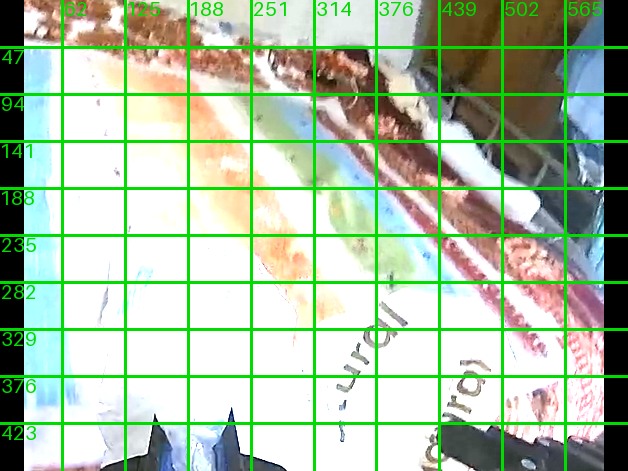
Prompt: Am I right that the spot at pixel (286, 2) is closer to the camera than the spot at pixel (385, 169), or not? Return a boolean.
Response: False

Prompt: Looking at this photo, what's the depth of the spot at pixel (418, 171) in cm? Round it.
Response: 119

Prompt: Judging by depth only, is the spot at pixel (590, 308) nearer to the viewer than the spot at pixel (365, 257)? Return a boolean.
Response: False

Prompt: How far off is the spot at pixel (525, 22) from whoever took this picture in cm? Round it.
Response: 120

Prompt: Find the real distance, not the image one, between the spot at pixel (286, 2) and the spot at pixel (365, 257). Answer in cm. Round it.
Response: 98

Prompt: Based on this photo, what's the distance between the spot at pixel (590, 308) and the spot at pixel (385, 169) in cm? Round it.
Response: 53

